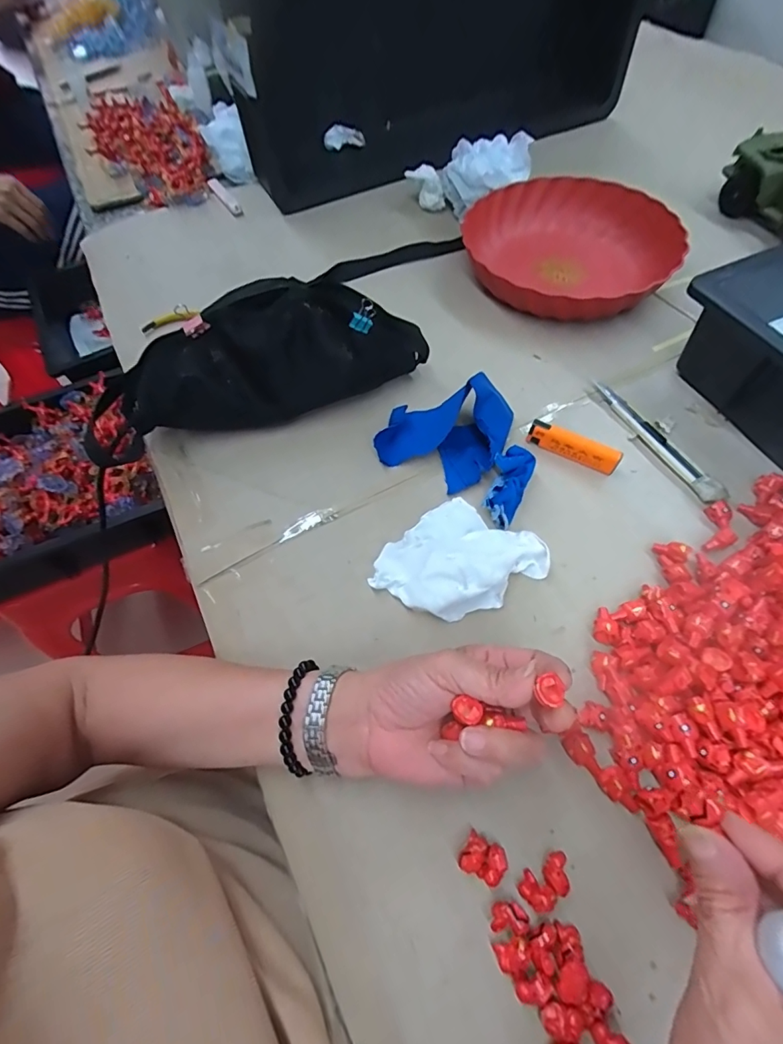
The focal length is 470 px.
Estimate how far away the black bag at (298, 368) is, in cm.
44.4
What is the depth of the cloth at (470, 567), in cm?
36.5
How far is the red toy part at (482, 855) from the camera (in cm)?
28.0
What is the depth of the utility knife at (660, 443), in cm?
43.2
